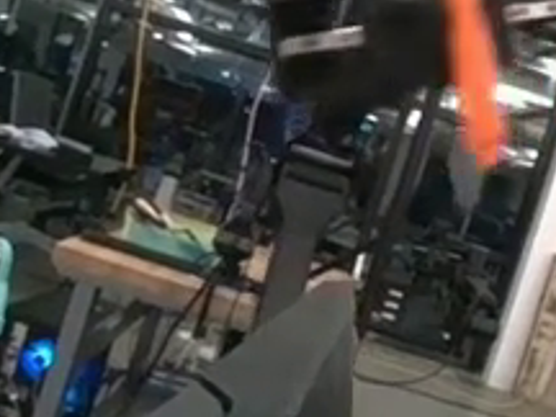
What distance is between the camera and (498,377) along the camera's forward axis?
486.6cm

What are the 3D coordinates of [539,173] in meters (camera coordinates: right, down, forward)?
(1.572, -0.206, 4.845)

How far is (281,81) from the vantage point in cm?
46.7

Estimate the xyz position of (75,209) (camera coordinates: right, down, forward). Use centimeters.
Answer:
(-99.4, 0.2, 439.0)

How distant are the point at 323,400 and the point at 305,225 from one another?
2.493 ft

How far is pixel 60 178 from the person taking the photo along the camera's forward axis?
13.882 ft

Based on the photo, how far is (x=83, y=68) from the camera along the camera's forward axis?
4.794 meters

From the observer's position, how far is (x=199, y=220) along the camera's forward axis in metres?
2.427

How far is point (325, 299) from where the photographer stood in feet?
0.324

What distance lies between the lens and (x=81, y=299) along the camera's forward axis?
6.925ft

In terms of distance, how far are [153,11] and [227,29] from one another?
1.392 ft

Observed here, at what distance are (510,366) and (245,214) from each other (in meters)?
3.170

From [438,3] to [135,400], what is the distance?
8.711 feet

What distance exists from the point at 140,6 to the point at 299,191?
163.96 inches

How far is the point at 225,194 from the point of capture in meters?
2.676

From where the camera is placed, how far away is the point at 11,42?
190.22 inches

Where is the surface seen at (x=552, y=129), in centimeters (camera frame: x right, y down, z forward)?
(164.3, -46.8, 480.8)
